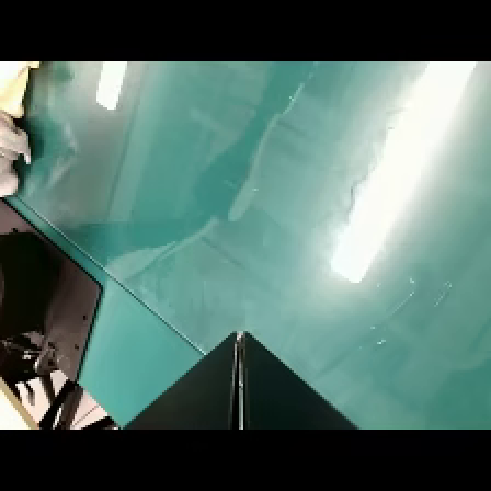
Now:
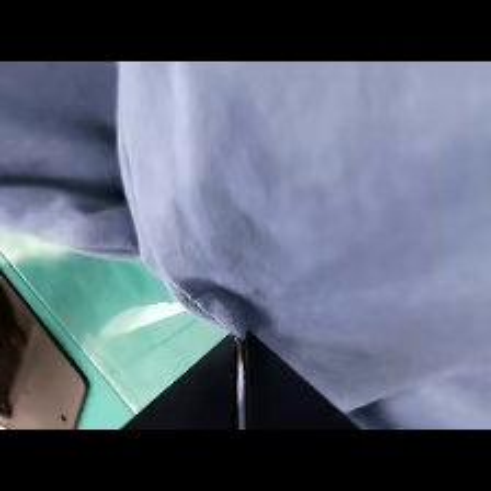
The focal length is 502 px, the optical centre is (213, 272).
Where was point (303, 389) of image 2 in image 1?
on the gripper
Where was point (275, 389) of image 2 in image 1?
on the gripper
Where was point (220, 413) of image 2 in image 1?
on the gripper
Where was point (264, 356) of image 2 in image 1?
on the gripper
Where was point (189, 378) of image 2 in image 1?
on the gripper
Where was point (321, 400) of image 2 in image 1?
on the gripper
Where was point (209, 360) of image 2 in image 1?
on the gripper
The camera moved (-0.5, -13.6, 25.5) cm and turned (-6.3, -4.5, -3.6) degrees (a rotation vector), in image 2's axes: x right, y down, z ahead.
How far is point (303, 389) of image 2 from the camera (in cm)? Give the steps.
Same point in image 1: it moves with the camera, so can't triangulate
Depth by eye ≈ 12.4 cm
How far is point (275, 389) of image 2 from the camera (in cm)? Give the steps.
Same point in image 1: it moves with the camera, so can't triangulate
Depth by eye ≈ 12.4 cm
